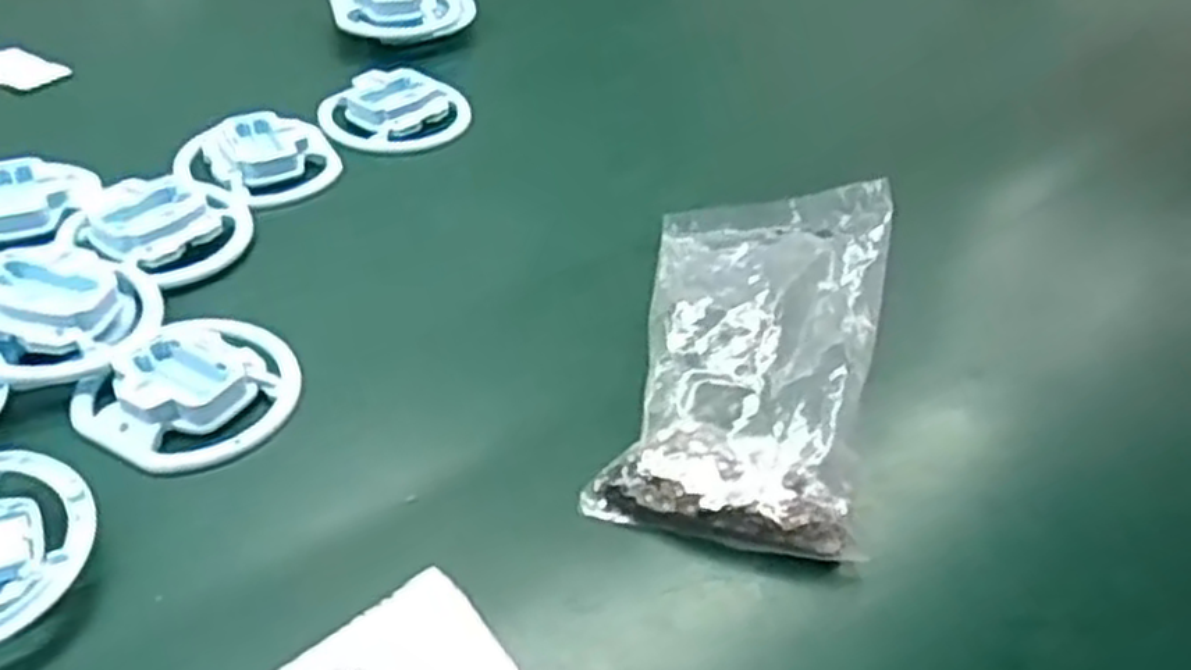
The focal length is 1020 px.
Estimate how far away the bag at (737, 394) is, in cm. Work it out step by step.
Edges: (855, 182), (809, 560)
True size ≈ 19.0 cm
Apparent size = √((855 - 809)² + (560 - 182)²) = 381 px
Distance from the camera = focal length · true size / apparent size = 1020 · 19.0 / 381 = 50.9 cm
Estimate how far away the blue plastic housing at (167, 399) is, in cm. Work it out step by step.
Edges: (71, 396), (301, 396)
True size ≈ 11.2 cm
Apparent size = 301 - 71 = 230 px
Distance from the camera = focal length · true size / apparent size = 1020 · 11.2 / 230 = 49.7 cm
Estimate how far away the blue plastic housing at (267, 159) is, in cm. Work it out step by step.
Edges: (201, 132), (328, 187)
True size ≈ 8.9 cm
Apparent size = √((328 - 201)² + (187 - 132)²) = 138 px
Distance from the camera = focal length · true size / apparent size = 1020 · 8.9 / 138 = 65.8 cm
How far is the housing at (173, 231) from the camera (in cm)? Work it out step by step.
Edges: (73, 237), (254, 236)
True size ≈ 10.5 cm
Apparent size = √((254 - 73)² + (237 - 236)²) = 181 px
Distance from the camera = focal length · true size / apparent size = 1020 · 10.5 / 181 = 59.2 cm
